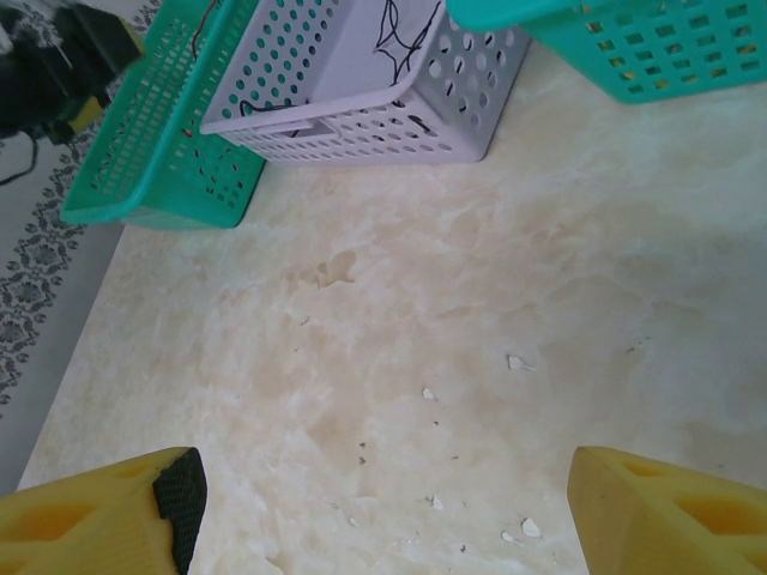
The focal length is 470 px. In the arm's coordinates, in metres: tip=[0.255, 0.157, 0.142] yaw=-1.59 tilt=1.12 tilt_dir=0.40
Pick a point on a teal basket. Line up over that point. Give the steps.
Teal basket: at (156, 174)
Where the gripper would land: (604, 511)
Offset right in the picture ≈ -0.250 m
Offset up in the picture ≈ 0.246 m
Picture right, in the arm's axes = (cos(yaw), sin(yaw)) = (cos(-1.59), sin(-1.59)) = (-0.019, -1.000)
Picture up, in the arm's axes = (-sin(yaw), cos(yaw)) = (1.000, -0.019)
Move = offset right × picture right + offset up × picture up = -0.250 × (-0.019, -1.000) + 0.246 × (1.000, -0.019) = (0.251, 0.245) m
New position = tip + move = (0.255, 0.157) + (0.251, 0.245) = (0.506, 0.402) m
Length of the move = √(0.251² + 0.245²) = 0.351 m
Lined up before moving (within 0.02 m)? 0.351 ≥ 0.02, so no
